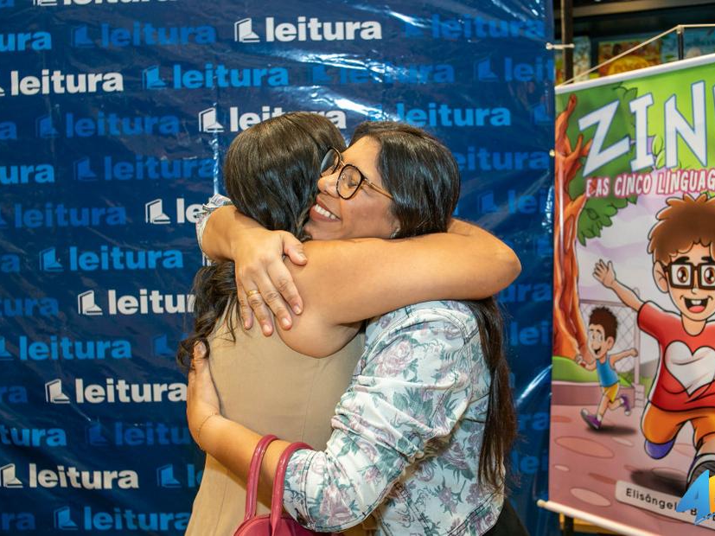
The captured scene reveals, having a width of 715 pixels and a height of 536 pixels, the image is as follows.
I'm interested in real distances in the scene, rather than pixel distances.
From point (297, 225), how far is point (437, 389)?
439 millimetres

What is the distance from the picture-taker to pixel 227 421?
3.90ft

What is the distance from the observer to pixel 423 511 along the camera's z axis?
3.93 ft

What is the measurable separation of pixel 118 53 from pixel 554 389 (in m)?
2.21

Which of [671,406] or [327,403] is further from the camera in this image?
[671,406]

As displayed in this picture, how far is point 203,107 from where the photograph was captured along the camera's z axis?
3013mm

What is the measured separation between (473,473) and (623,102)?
5.76 ft

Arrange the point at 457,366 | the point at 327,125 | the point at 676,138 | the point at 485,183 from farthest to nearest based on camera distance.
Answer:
the point at 485,183 → the point at 676,138 → the point at 327,125 → the point at 457,366

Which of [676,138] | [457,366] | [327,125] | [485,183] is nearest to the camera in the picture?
[457,366]

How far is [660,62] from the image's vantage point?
13.2 feet

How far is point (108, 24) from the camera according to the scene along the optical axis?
3.02 meters

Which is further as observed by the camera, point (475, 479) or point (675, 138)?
point (675, 138)

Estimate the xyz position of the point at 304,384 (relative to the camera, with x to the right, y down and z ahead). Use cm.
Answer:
(-8, 18, 115)

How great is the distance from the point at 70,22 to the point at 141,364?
1447mm

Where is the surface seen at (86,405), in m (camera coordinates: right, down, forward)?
(-1.14, 0.58, 3.09)

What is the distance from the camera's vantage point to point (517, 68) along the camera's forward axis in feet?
9.59

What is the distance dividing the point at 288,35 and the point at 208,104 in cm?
43

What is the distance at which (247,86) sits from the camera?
9.81ft

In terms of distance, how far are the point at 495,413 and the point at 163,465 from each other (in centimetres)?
219

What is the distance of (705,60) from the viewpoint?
2.26 m

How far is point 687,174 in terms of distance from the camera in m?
2.35

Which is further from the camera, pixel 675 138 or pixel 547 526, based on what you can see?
pixel 547 526

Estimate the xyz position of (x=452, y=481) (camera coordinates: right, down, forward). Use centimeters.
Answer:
(16, 35, 121)
